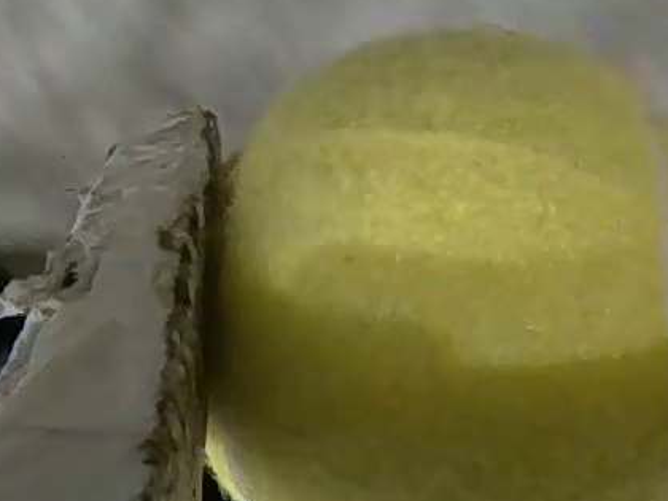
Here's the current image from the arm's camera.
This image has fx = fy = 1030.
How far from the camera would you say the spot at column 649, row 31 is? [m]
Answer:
0.435 m
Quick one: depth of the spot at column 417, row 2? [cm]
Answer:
44.9 cm
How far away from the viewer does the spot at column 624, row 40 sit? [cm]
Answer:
43.9 cm
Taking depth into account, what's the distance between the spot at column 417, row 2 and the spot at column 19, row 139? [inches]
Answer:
8.7 in
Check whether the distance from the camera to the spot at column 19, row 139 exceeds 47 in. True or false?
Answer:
False
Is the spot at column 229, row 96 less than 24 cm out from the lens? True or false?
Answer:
False
